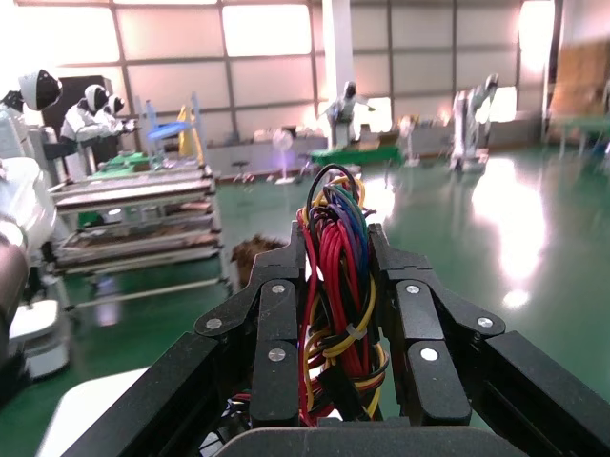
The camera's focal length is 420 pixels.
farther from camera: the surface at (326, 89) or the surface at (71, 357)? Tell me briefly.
Looks like the surface at (326, 89).
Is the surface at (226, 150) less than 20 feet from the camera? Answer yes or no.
No.
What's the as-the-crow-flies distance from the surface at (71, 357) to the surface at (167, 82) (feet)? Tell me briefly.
roughly 17.5 feet
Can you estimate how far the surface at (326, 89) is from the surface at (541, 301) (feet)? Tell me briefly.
Estimated: 18.3 feet.
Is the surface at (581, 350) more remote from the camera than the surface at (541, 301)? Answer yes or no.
No.
